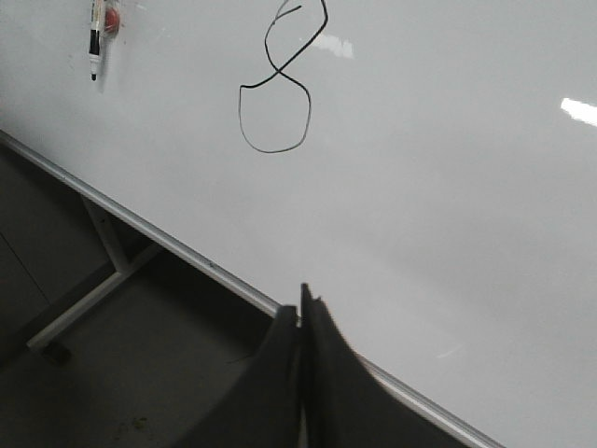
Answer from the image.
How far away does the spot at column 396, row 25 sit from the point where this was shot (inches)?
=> Around 15.1 inches.
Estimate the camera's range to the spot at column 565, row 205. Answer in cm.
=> It's roughly 33.6 centimetres from the lens.
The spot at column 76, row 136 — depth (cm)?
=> That's 64.7 centimetres.
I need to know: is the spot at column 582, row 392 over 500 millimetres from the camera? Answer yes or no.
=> No
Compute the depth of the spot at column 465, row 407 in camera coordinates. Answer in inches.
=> It's 16.0 inches away.
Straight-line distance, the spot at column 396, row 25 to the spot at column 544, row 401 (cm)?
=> Roughly 32.6 centimetres.
